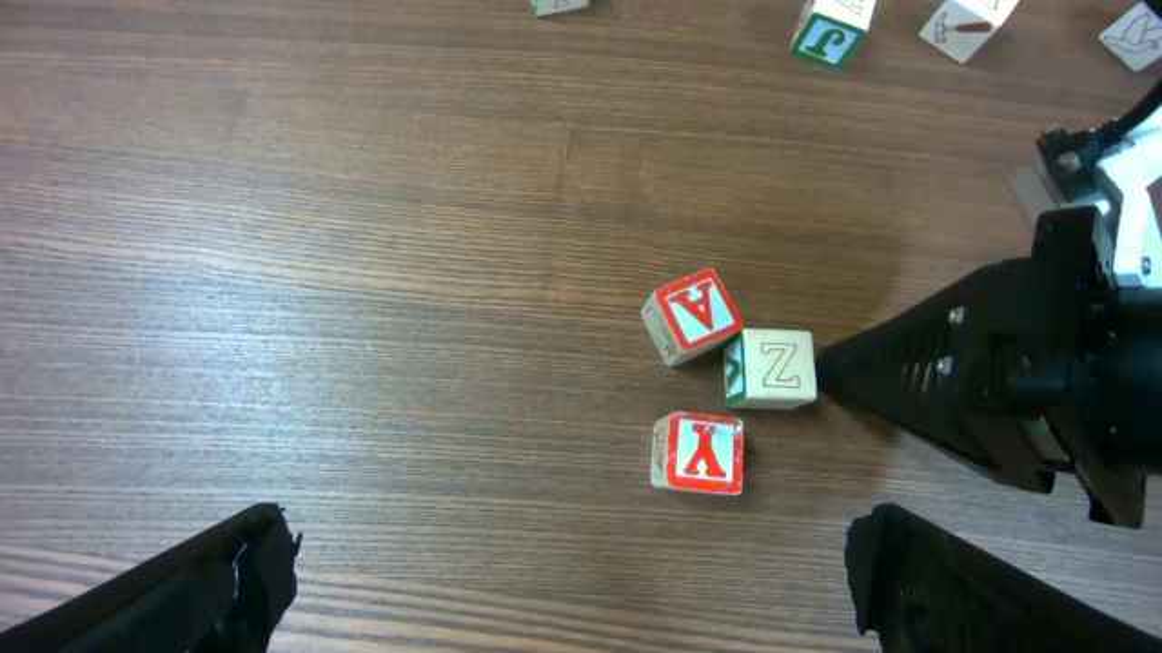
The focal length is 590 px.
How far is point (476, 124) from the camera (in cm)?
29.6
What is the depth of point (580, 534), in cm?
24.6
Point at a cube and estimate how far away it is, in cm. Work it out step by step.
Pixel: (696, 465)
Edges: (695, 490), (701, 414)
Size in the image = sqrt((701 - 695)^2 + (490 - 414)^2) = 76 px
Real size: about 2.9 cm
Depth = focal length * real size / size in the image = 590 * 2.9 / 76 = 22.5 cm
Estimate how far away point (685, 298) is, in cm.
24.6
